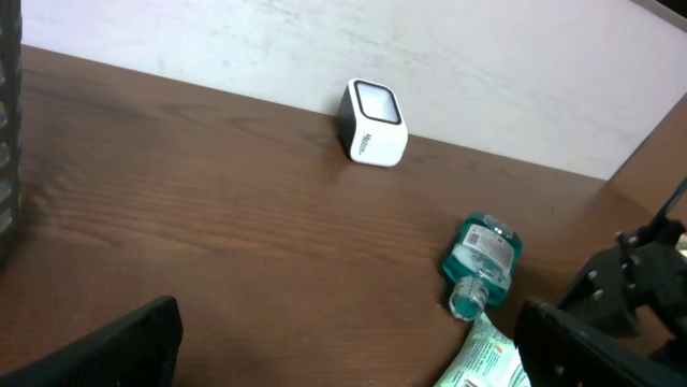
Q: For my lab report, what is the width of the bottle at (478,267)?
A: About 65 millimeters.
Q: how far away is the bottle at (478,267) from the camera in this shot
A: About 356 millimeters.
